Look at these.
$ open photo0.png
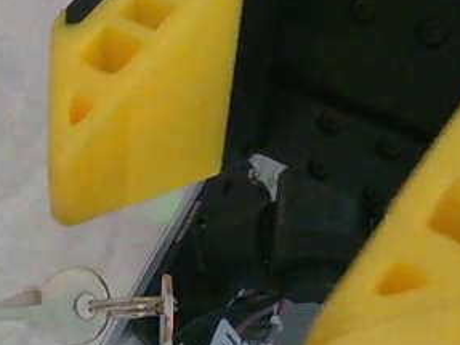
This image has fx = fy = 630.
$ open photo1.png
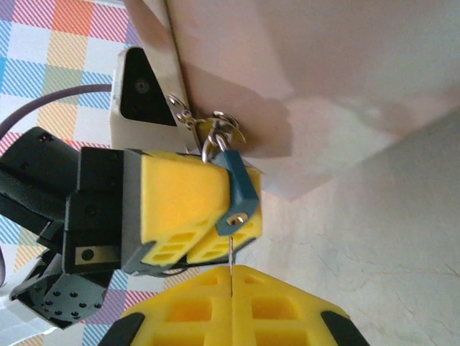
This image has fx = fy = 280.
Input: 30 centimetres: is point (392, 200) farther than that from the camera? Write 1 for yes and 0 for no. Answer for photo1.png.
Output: 0
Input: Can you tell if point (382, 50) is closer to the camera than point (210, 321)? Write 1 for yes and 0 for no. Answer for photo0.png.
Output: 1
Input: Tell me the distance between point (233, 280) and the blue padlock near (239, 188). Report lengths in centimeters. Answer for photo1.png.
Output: 3.3
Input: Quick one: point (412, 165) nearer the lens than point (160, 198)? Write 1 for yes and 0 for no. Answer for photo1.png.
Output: 0
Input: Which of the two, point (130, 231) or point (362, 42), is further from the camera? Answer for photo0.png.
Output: point (130, 231)
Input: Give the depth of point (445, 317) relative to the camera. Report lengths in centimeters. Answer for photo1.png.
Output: 14.8
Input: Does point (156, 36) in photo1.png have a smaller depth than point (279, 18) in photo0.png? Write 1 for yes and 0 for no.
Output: 1
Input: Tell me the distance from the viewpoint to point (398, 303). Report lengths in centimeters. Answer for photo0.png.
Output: 8.3
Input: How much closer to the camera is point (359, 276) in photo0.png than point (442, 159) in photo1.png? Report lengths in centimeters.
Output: 7.5
